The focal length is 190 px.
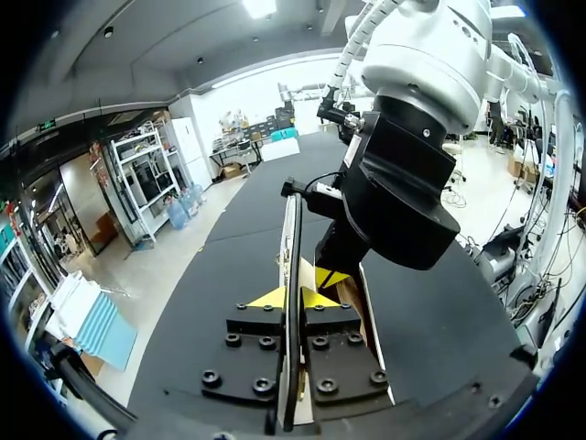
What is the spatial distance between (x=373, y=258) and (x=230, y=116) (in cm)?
564.4

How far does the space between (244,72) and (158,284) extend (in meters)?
5.16

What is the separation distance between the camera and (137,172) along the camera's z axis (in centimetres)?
257.0

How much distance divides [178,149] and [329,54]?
4.67 m

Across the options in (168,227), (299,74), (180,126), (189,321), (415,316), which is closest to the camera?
(415,316)

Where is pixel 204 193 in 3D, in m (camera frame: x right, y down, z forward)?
(-2.124, -0.586, 4.307)

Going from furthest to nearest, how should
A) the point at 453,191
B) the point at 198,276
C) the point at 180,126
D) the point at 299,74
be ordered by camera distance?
the point at 299,74 > the point at 180,126 > the point at 453,191 > the point at 198,276

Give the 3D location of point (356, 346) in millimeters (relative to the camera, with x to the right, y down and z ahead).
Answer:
(28, 57, 69)

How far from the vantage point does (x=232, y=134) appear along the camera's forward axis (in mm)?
4890

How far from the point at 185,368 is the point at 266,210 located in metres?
0.57

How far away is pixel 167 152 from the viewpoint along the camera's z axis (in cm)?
332.1

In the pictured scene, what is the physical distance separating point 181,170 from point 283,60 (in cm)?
384.8

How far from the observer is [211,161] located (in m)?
4.87

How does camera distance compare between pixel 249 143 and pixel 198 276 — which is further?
pixel 249 143

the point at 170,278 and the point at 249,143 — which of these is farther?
the point at 249,143

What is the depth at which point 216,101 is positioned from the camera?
453.7 centimetres

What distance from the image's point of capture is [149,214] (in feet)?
9.57

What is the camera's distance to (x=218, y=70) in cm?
376.8

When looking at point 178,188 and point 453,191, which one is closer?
point 453,191

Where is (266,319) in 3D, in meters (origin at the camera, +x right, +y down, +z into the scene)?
(-0.012, 0.048, 0.082)

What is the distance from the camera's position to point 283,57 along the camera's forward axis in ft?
12.64

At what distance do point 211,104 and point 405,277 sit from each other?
6.02 metres

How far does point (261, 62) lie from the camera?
3876 mm
